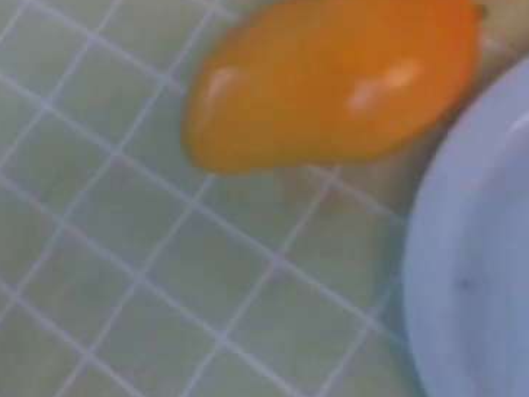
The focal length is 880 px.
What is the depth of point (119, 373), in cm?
37.9
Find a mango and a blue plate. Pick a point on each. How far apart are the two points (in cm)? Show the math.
Mango: at (332, 69), depth: about 31.8 cm
Blue plate: at (483, 371), depth: about 31.9 cm
Gap across the image: about 12.2 cm
Depth gap = 31.9 - 31.8 = 0.1 cm
Distance = sqrt(gap across the image^2 + depth gap^2) = sqrt(12.2^2 + 0.1^2) = 12.2 cm
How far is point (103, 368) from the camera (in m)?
0.382
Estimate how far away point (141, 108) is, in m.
0.411
